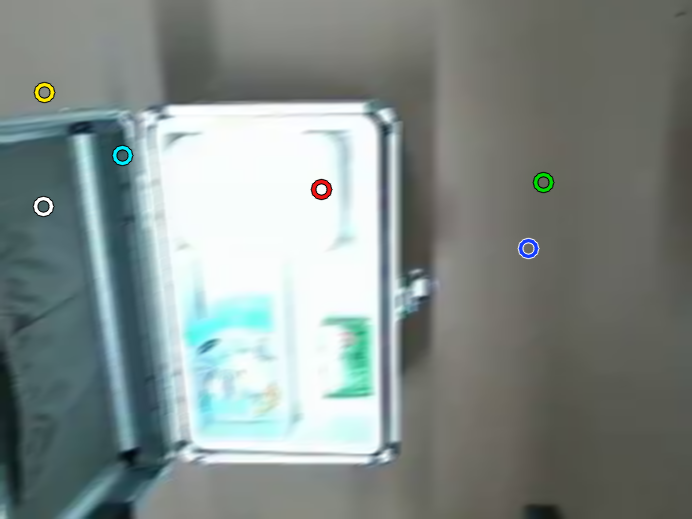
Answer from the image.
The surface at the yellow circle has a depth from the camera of 21.2 inches.
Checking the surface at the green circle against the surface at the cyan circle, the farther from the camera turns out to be the surface at the green circle.
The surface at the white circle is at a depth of 15.0 inches.
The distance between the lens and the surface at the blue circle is 21.4 inches.
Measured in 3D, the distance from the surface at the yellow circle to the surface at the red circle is 10.3 inches.
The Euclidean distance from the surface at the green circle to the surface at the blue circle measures 2.2 inches.
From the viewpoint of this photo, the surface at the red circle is 17.0 inches away.
